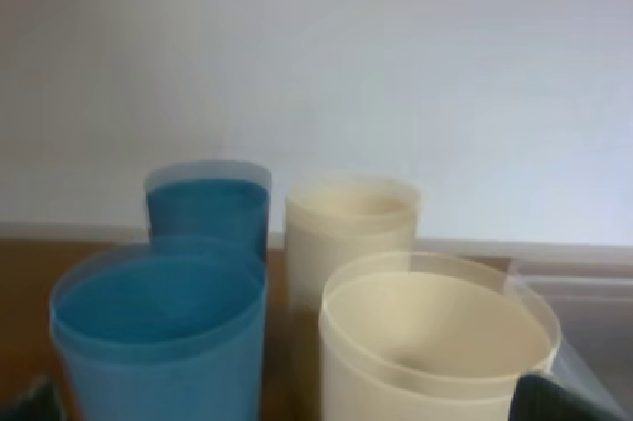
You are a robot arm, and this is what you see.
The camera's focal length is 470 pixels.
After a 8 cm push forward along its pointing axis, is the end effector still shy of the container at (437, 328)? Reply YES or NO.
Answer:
YES
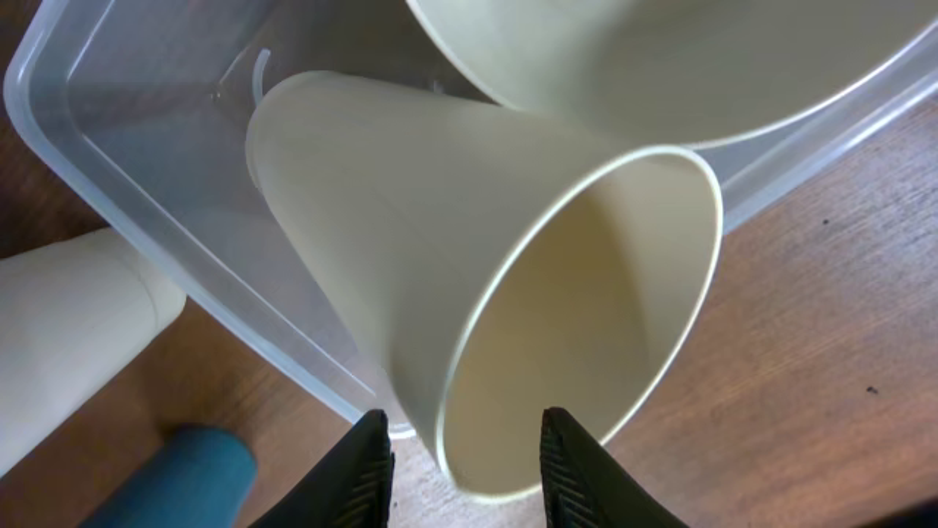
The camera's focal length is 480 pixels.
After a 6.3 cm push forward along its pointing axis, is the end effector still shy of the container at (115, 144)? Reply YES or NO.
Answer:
YES
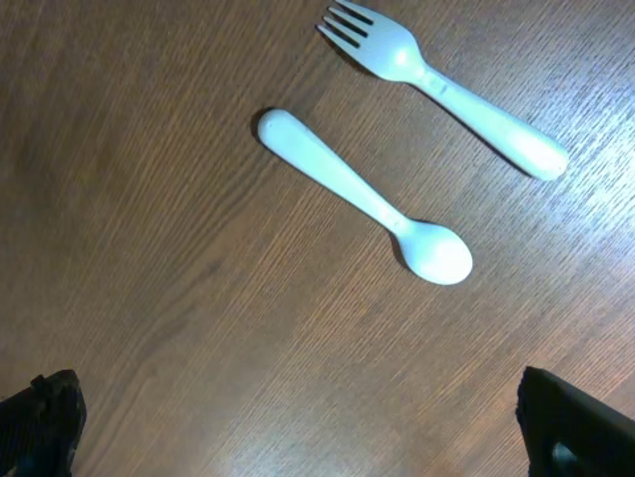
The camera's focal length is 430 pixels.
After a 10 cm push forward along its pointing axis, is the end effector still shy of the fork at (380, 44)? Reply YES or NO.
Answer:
YES
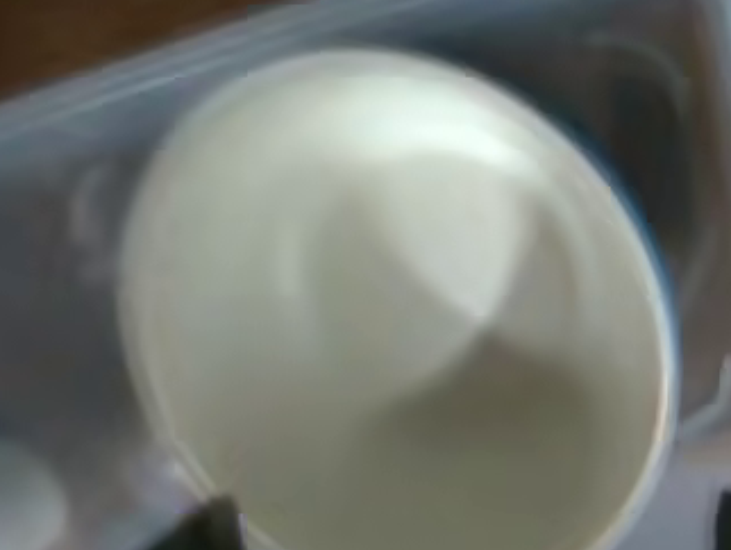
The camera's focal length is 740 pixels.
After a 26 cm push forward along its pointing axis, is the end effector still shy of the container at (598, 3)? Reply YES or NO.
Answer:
NO
